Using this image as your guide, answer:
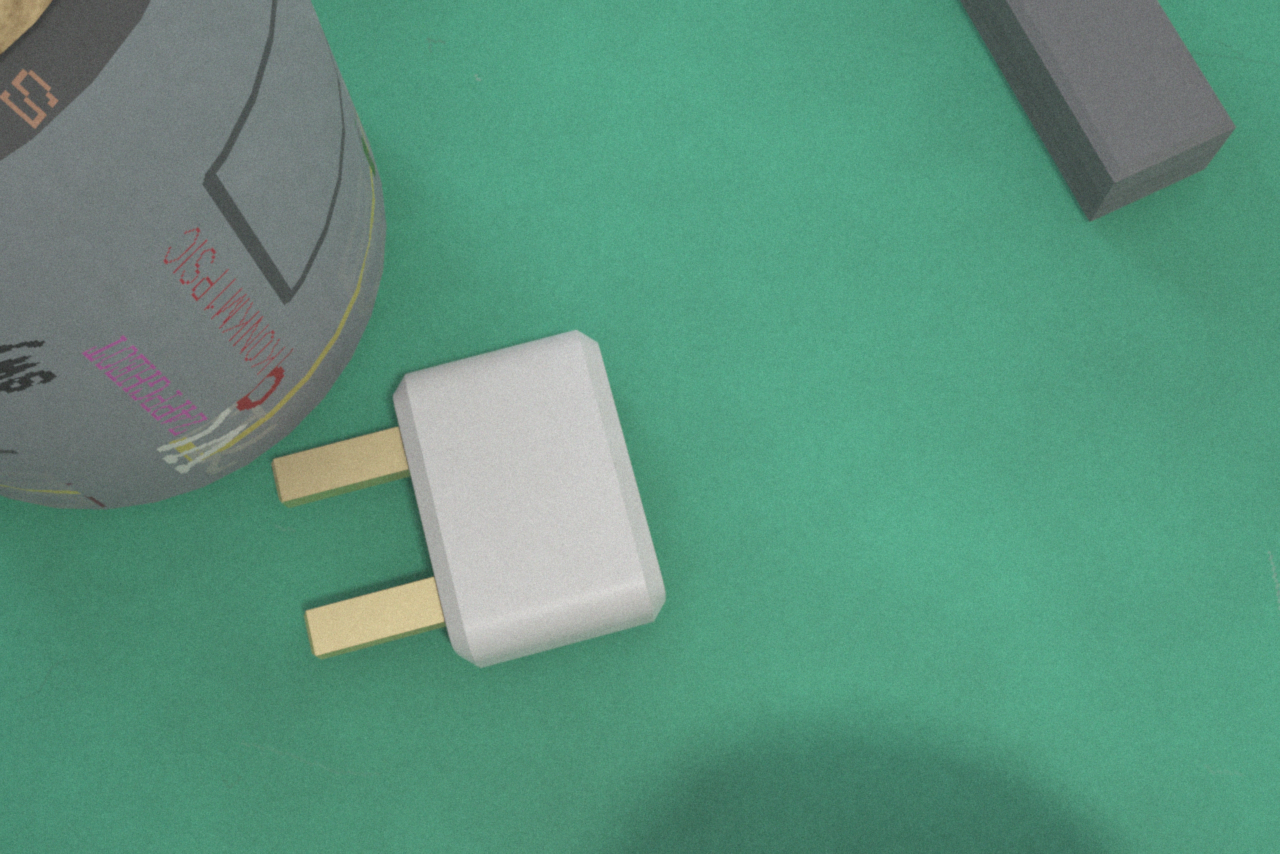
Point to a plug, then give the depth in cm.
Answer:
(498, 507), 22.4 cm

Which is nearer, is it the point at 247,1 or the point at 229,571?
the point at 247,1

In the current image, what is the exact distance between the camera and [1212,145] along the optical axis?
240 mm

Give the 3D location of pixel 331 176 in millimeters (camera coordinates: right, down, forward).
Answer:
(-38, -31, 208)

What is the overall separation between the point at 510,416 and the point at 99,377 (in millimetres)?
59

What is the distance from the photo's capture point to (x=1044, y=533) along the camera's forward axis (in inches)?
9.36

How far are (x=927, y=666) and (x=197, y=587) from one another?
0.341ft

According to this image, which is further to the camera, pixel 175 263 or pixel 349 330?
pixel 349 330

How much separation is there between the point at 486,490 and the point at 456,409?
0.040ft

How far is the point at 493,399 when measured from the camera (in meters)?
0.228

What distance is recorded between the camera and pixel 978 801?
0.228 metres

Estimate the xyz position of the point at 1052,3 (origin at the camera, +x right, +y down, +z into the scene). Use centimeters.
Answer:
(5.9, -6.1, 24.0)

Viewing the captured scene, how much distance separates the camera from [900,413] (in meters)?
0.243

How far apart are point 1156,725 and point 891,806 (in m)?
0.038

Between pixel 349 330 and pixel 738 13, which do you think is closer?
pixel 349 330

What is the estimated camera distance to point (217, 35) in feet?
0.527

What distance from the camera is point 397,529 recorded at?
0.240 m

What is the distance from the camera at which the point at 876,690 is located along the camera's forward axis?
0.762ft
